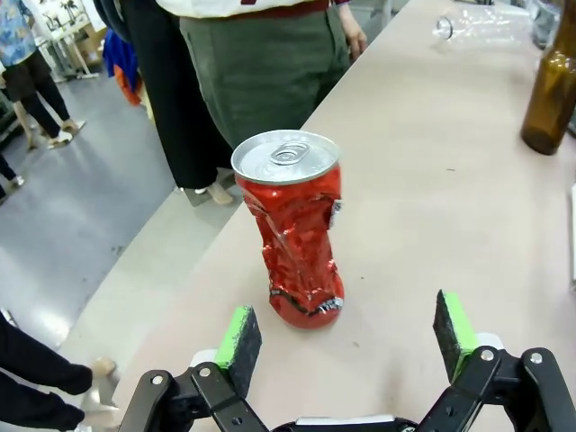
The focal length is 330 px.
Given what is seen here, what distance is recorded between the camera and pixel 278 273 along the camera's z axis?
0.19 meters

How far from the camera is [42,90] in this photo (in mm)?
2031

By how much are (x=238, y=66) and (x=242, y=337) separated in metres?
0.49

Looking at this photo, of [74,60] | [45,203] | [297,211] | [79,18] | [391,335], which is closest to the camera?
[297,211]

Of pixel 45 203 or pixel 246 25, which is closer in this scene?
pixel 246 25

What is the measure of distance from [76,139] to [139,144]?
0.88 metres

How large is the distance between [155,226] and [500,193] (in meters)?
1.52

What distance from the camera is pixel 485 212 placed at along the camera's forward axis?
25.3 cm

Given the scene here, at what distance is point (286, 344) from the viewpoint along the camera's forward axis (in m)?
0.21

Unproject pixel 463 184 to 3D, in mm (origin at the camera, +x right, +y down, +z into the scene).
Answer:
(165, -35, 277)

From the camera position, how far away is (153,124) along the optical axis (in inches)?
85.84

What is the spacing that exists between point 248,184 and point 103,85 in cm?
388.2

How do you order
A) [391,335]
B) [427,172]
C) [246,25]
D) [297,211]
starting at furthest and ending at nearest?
[246,25]
[427,172]
[391,335]
[297,211]

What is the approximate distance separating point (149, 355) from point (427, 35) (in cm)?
64.4

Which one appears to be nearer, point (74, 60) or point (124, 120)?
point (124, 120)

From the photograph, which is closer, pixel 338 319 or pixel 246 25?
pixel 338 319

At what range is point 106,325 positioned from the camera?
1.20 meters

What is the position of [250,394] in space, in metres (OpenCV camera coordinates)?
(-0.025, 0.116, 0.196)

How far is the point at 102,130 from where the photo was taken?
7.606ft

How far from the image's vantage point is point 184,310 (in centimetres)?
24.3

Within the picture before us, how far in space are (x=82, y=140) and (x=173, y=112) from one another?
5.694 ft

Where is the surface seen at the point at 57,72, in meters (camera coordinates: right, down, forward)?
(-3.220, -2.065, 3.382)

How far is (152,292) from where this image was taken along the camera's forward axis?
1.28 metres
